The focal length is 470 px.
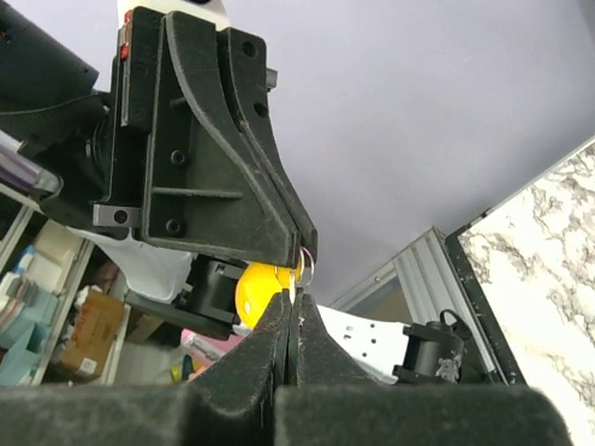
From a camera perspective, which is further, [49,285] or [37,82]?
[49,285]

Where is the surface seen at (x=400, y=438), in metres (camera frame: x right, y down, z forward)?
(0.007, 0.015, 0.031)

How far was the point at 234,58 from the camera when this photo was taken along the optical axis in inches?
8.47

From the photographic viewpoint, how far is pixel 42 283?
2268mm

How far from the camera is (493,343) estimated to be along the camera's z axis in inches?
24.09

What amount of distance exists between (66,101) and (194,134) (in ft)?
0.316

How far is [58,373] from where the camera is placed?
205.5 cm

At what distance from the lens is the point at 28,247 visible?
239.7cm

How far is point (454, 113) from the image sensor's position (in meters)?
0.666

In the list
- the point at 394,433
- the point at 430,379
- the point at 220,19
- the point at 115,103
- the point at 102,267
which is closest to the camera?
the point at 394,433

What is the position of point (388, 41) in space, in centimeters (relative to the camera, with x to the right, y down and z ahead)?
(11.5, -22.8, 59.7)

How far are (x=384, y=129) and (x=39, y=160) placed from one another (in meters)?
0.484

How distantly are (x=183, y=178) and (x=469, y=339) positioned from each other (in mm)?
551

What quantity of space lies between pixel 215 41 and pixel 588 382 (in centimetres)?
52.5

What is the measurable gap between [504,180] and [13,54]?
689 mm

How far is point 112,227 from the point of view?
0.367 meters

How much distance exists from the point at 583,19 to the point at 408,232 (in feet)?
1.283

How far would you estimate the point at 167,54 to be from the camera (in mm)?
208

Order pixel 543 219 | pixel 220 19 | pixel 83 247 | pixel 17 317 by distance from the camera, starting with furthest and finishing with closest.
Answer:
pixel 83 247
pixel 17 317
pixel 543 219
pixel 220 19

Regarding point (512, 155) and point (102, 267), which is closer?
point (512, 155)

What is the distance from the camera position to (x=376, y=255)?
0.839m

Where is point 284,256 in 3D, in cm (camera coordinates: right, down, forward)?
(-0.4, 1.2, 16.1)

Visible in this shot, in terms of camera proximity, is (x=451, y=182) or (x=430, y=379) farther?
(x=451, y=182)
